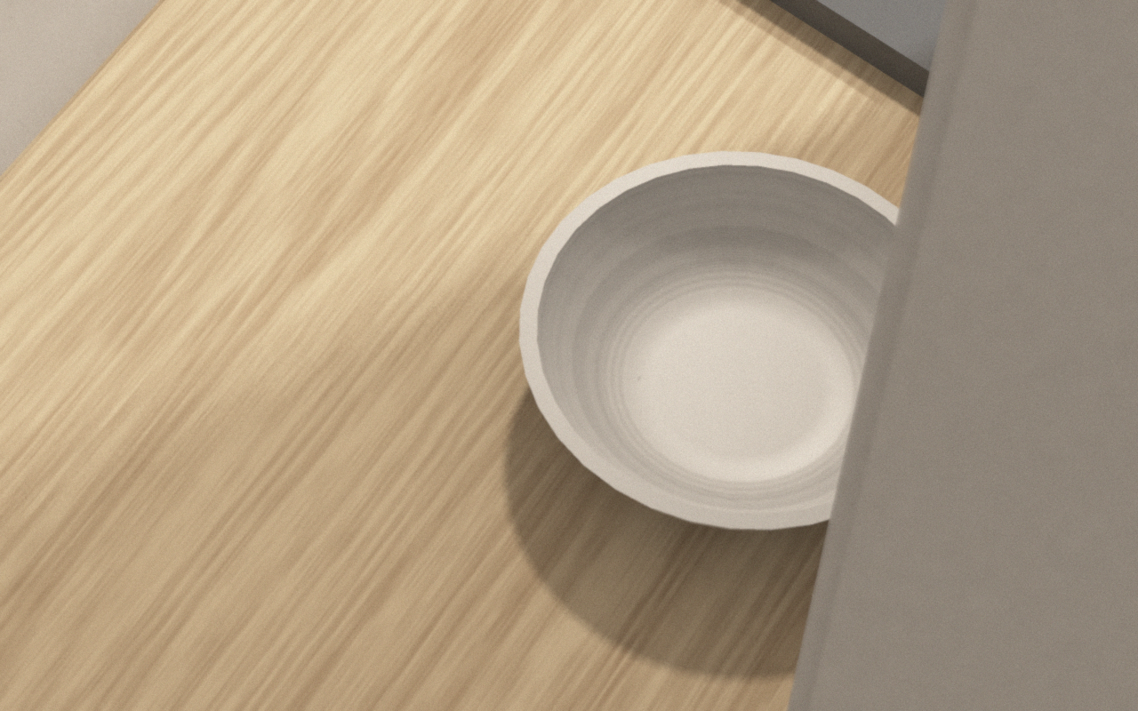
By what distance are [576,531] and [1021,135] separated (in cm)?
24.7

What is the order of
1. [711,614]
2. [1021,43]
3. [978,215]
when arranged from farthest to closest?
[711,614]
[978,215]
[1021,43]

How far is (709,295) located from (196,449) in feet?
0.308

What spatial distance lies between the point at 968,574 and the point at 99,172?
0.258 metres

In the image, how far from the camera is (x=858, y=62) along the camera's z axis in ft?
1.810

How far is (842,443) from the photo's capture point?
500 millimetres

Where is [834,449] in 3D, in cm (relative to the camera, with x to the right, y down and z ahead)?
(4.5, 1.6, 49.9)

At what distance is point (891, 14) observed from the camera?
548mm

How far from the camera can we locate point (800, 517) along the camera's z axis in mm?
474

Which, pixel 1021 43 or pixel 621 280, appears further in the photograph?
pixel 621 280

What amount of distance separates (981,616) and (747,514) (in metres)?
0.155

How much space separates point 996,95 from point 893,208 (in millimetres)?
257

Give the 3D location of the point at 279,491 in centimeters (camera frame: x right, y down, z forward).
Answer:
(-4.9, 2.3, 49.6)

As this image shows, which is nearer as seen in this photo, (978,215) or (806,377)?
(978,215)

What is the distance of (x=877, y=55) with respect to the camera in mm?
548

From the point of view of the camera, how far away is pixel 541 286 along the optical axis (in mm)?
497

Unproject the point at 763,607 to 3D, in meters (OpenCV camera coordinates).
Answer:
(0.032, 0.042, 0.487)

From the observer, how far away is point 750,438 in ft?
1.642

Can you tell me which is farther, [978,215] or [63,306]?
[63,306]

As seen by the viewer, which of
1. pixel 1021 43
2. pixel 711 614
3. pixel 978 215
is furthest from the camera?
pixel 711 614

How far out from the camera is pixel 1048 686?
12.79 inches

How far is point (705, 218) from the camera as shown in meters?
0.516

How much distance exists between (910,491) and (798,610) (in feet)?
0.596
